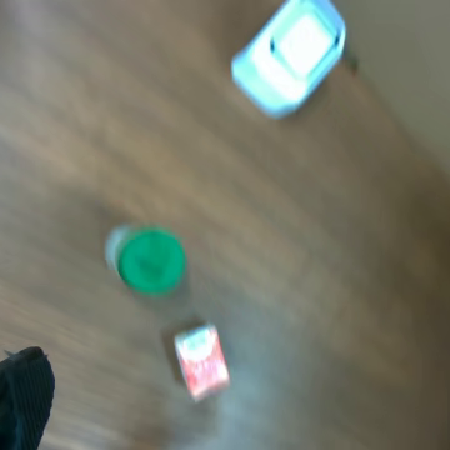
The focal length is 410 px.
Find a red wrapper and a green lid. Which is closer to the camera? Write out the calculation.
Red wrapper: at (200, 356), depth ≈ 49.8 cm
Green lid: at (150, 264), depth ≈ 40.6 cm
Comparison: 40.6 < 49.8
Closer to the camera: green lid
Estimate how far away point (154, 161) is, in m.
0.487
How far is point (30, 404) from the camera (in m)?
0.087
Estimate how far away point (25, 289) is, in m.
0.424
